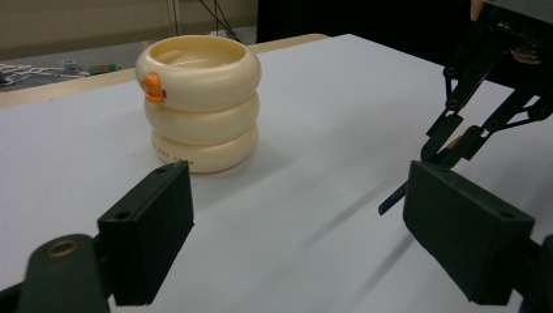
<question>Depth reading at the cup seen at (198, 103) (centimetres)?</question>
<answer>21.3cm</answer>
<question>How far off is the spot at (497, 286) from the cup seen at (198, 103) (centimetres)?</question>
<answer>19.6cm</answer>
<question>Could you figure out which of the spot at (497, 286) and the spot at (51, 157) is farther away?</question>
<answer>the spot at (51, 157)</answer>
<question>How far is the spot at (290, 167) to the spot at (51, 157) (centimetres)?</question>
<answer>22.9cm</answer>
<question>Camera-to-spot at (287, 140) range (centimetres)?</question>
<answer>32.0cm</answer>
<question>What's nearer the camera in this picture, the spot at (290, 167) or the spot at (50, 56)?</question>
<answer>the spot at (290, 167)</answer>
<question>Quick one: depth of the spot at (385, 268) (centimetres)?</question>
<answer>20.7cm</answer>
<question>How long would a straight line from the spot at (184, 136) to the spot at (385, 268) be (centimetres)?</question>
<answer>18.5cm</answer>
